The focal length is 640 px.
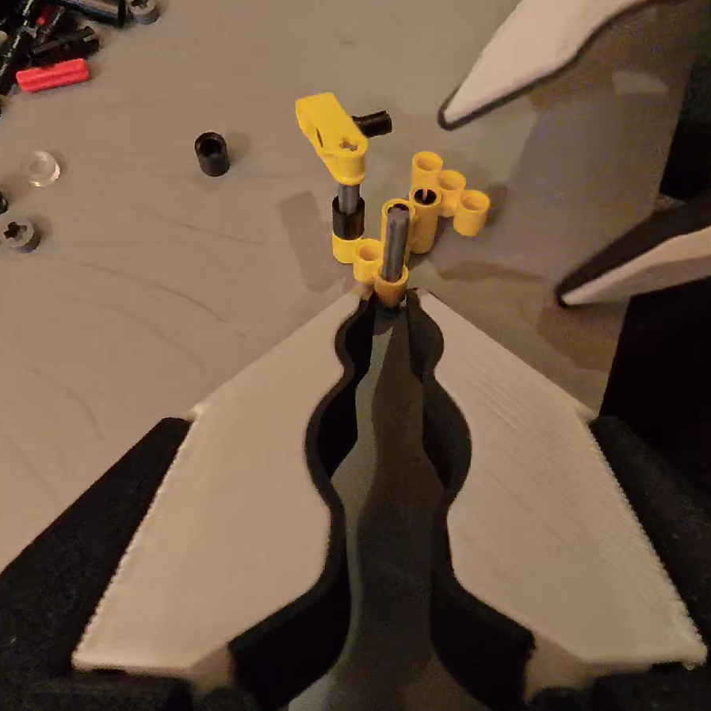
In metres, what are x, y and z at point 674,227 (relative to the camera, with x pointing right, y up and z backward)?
(0.068, 0.027, -0.131)

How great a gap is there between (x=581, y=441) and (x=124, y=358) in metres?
0.104

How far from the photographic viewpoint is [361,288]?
0.149 meters

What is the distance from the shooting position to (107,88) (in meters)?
0.164

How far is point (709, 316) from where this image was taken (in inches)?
9.27

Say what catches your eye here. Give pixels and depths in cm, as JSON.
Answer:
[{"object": "small yellow assembly", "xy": [446, 195], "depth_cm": 15.1}, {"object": "loose black bush", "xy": [212, 154], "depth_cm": 16.0}, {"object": "grey axle", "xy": [395, 238], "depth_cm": 14.2}]

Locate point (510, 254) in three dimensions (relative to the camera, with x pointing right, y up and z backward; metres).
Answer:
(0.041, 0.026, -0.163)

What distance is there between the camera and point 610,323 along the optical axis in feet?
0.526

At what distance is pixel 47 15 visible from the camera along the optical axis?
0.162m

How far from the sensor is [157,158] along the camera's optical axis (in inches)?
6.32

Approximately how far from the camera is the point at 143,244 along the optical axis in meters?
0.155

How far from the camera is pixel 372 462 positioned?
148 mm
